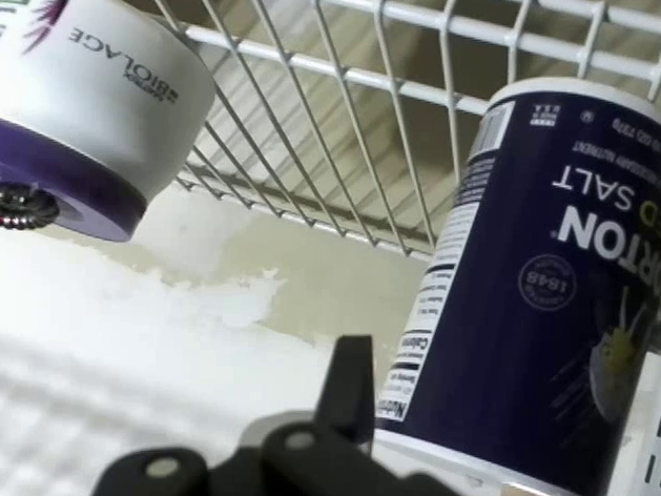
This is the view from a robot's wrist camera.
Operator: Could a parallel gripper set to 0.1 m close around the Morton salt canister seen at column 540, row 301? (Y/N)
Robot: Y
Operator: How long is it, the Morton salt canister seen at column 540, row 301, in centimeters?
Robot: 13.8 cm
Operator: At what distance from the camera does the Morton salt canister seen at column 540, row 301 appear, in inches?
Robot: 9.6 in
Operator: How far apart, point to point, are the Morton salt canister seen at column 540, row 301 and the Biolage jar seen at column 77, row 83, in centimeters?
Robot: 20.4 cm
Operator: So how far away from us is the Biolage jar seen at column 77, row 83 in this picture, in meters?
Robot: 0.306 m
